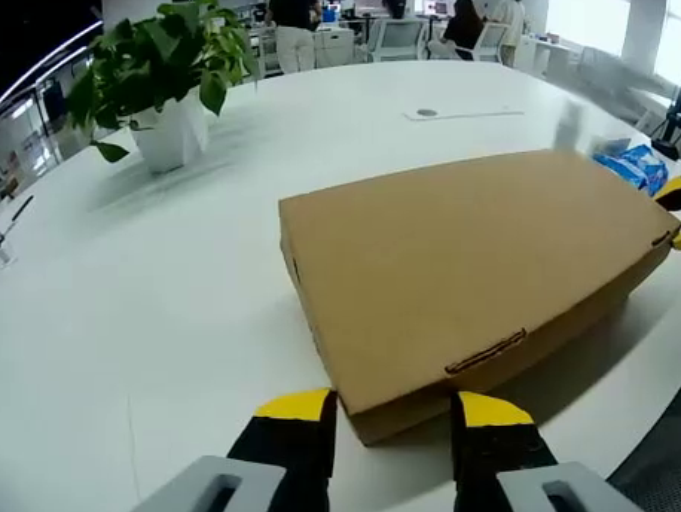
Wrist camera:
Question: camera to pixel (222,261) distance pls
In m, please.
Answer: 0.315 meters

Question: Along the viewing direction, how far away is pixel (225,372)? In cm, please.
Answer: 22.6 centimeters

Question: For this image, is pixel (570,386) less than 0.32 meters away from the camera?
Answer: yes

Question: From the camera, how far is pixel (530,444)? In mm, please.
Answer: 62 millimeters

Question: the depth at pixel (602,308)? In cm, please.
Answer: 13.7 centimeters

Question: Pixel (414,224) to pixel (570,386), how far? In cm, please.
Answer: 17.6 centimeters

